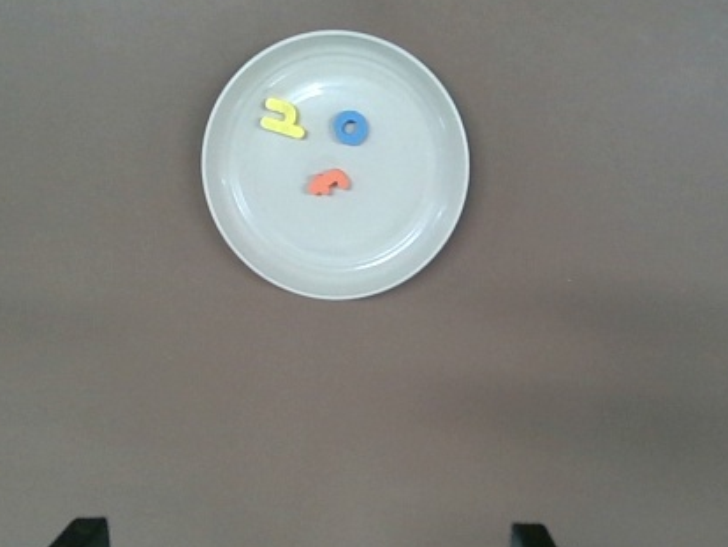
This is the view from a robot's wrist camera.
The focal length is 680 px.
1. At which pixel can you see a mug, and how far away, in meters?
I can't see the mug here.
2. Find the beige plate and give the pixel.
(x=393, y=234)
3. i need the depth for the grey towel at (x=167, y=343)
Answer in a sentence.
I don't see any grey towel in this image.
